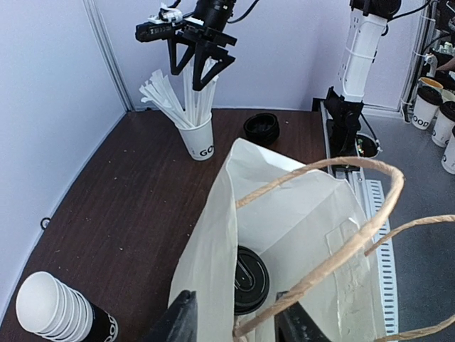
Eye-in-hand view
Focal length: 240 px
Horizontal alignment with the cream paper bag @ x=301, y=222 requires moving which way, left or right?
right

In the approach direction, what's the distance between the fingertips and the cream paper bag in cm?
18.9 cm

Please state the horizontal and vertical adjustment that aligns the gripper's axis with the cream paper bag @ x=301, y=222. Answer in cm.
right 8.5 cm / down 9.0 cm

